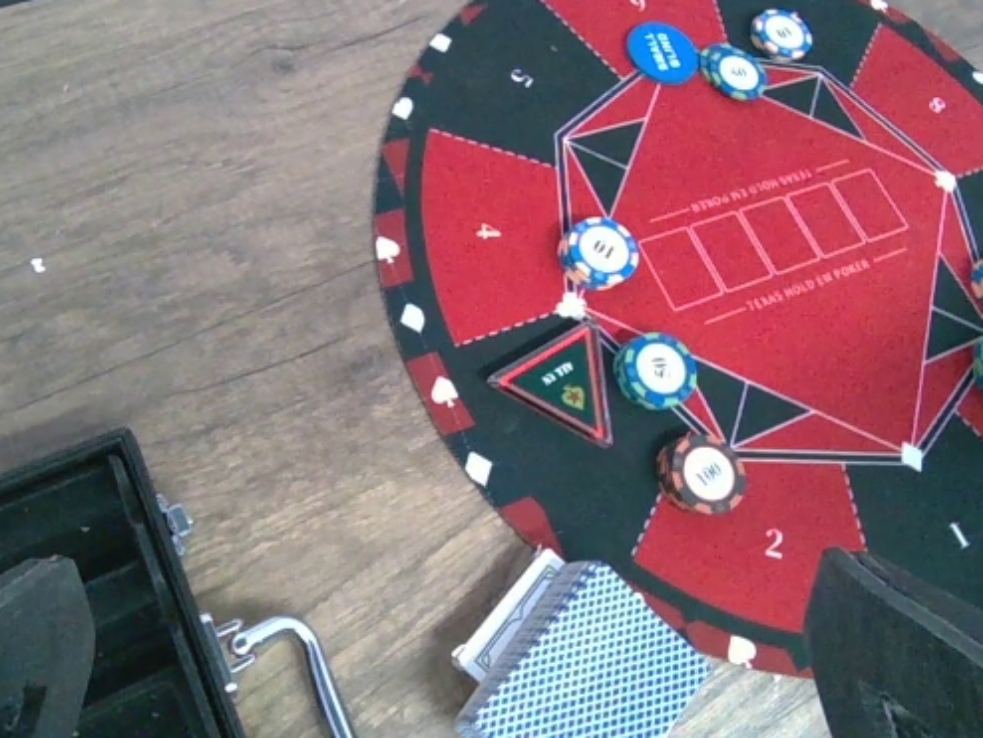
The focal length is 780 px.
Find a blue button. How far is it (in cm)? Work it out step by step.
Pixel: (659, 48)
Edges: (630, 36), (696, 69)
Size in the image = sqrt((696 - 630)^2 + (69 - 36)^2) = 74 px
Real size: about 4.8 cm
Depth = focal length * real size / size in the image = 780 * 4.8 / 74 = 50.6 cm
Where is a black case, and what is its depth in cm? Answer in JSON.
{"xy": [160, 711], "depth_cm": 30.5}
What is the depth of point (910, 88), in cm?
54.4
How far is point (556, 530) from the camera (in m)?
0.377
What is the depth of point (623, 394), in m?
0.410
